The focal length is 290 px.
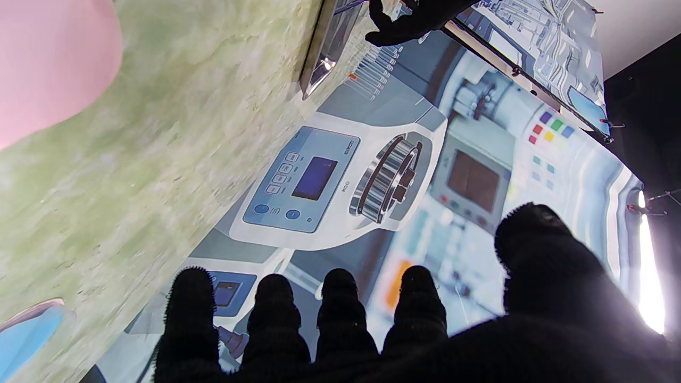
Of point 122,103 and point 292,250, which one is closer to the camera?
point 122,103

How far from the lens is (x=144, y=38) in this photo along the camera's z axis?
0.490 feet

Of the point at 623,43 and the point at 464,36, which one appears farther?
the point at 623,43

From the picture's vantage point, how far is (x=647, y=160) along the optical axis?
2.77 meters

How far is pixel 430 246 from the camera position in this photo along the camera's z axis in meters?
0.74

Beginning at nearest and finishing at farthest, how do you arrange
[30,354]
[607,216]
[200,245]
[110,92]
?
1. [110,92]
2. [30,354]
3. [200,245]
4. [607,216]

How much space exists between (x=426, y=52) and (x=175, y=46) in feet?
3.72

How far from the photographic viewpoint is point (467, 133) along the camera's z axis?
100.3cm

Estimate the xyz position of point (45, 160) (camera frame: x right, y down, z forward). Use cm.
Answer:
(-14.5, -1.6, 14.2)

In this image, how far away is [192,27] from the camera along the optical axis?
0.575 feet

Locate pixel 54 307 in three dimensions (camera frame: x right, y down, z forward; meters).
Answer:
(-0.223, 0.091, 0.224)

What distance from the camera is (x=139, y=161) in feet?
0.70

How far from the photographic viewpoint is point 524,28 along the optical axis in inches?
65.15

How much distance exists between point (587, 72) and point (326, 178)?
74.93 inches

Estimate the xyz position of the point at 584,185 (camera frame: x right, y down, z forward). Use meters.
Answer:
(0.929, -0.026, 1.087)

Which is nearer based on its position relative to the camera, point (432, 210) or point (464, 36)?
point (432, 210)

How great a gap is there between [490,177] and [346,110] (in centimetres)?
51.3

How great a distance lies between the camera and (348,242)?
677mm

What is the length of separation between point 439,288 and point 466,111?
0.68m

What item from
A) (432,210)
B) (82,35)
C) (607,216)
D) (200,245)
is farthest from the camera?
(607,216)

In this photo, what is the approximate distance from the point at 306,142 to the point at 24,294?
0.63 m

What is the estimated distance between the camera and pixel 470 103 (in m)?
1.09

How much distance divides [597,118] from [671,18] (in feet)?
8.61
